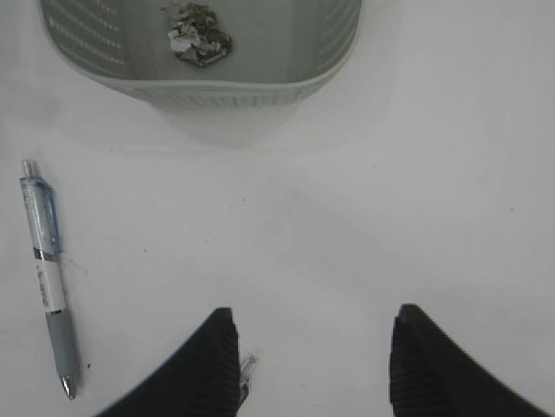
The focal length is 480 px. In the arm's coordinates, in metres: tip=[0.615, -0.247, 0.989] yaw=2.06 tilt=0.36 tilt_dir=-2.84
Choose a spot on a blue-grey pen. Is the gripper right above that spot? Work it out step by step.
Blue-grey pen: at (47, 277)
Spot straight below the gripper: (286, 234)
Gap right in the picture ≈ -0.146 m
Gap up in the picture ≈ -0.023 m
Picture right, in the arm's axes = (cos(yaw), sin(yaw)) = (cos(2.06), sin(2.06)) = (-0.470, 0.883)
Picture up, in the arm's axes = (-sin(yaw), cos(yaw)) = (-0.883, -0.470)
Move = gap right * picture right + gap up * picture up = -0.146 * (-0.470, 0.883) + (-0.023) * (-0.883, -0.470) = (0.089, -0.118) m
Goal = tip + move = (0.615, -0.247) + (0.089, -0.118) = (0.704, -0.365) m
Distance to move = sqrt(0.089^2 + (-0.118)^2) = 0.148 m
Lined up (within 0.02 m)? 0.148 >= 0.02, so no
